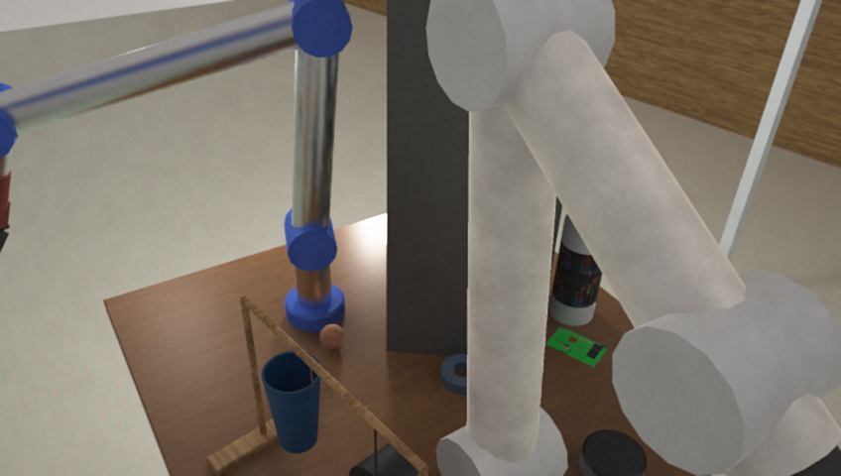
Q1. How far away does the card at (576, 346) sit from the point where this was shot? [centimeters] Leave out the unit.
A1. 115.5

Q2. How far away does point (519, 213) sit from the point where this was shot? [centimeters] Leave out the unit.
A2. 63.2

Q3. How far away does the can at (612, 455) sit from the point where this was shot? [centimeters] Leave out the unit.
A3. 93.7

